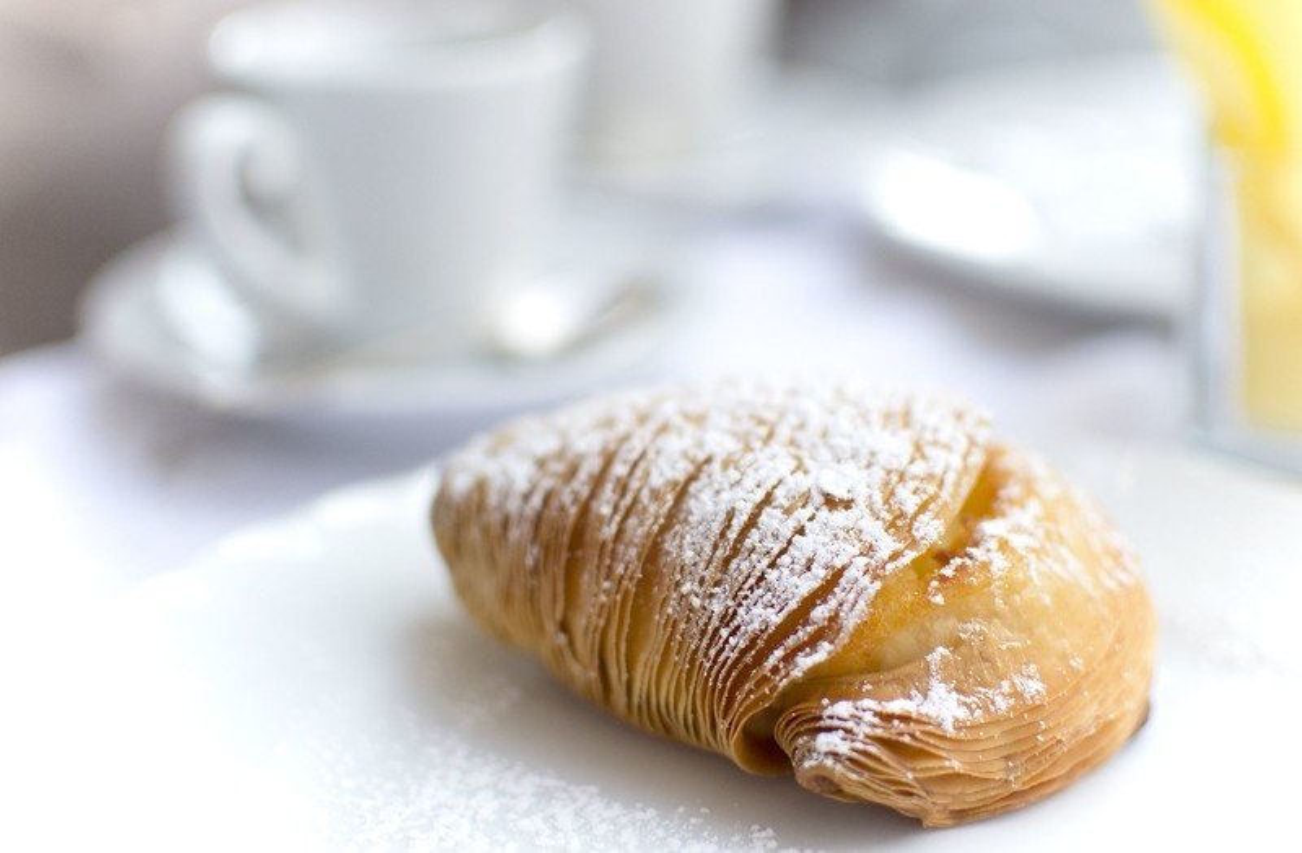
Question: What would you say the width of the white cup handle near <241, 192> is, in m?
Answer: Looks like 0.028 meters.

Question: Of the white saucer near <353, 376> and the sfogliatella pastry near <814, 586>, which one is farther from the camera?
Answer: The white saucer lies farther out.

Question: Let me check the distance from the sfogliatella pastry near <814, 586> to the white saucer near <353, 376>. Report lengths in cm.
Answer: ~17.6 centimeters

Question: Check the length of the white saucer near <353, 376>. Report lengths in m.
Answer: Around 0.112 meters long.

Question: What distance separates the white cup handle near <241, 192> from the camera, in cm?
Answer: The camera is 48.8 centimeters from the white cup handle near <241, 192>.

